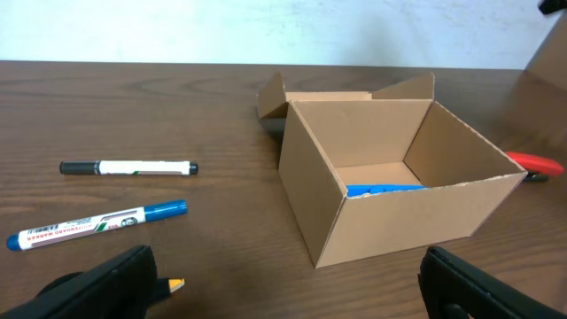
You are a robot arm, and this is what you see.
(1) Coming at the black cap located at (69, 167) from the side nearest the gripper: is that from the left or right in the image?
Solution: right
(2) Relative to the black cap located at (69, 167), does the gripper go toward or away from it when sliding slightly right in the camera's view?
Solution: away from
